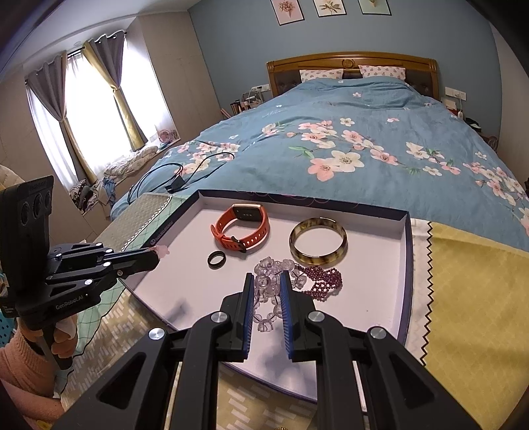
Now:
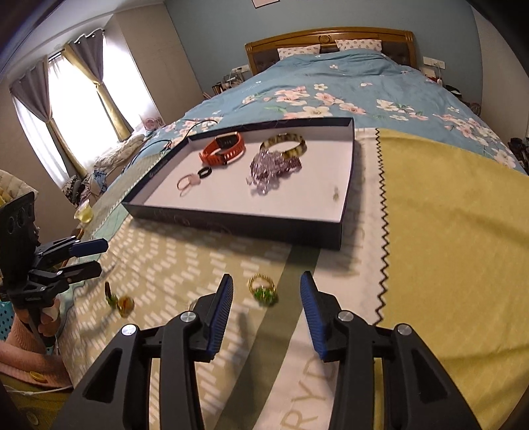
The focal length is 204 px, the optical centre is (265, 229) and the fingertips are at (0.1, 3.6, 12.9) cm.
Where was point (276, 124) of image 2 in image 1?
[312, 202]
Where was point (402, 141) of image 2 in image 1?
[454, 244]
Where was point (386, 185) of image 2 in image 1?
[432, 322]
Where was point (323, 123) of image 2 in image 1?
[370, 212]
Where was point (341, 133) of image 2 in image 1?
[390, 227]
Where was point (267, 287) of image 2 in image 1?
out of view
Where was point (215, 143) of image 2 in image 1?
[232, 212]
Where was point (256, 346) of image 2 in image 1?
out of view
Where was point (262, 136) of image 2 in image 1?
[292, 212]
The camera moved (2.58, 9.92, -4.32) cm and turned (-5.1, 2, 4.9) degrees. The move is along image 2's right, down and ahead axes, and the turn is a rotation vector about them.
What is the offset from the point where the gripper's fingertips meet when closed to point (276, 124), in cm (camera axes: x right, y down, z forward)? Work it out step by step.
Match in image 1: (312, 202)
Lens distortion: too large to triangulate
Depth ≈ 27.1 cm
Right of the camera ≈ 1.6 cm
Down from the camera ≈ -15.4 cm
Offset = (right, down, depth) − fingertips = (1.6, -15.4, 27.1) − (0.1, 3.6, 12.9) = (1.5, -19.0, 14.2) cm
Would the fingertips close on that exact spot? no
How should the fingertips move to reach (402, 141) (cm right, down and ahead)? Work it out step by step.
Match in image 1: (454, 244)
Lens distortion: too large to triangulate
Depth ≈ 20.0 cm
Right of the camera ≈ 17.7 cm
Down from the camera ≈ -11.3 cm
Offset = (right, down, depth) − fingertips = (17.7, -11.3, 20.0) − (0.1, 3.6, 12.9) = (17.6, -14.9, 7.1) cm
Would the fingertips close on that exact spot? no
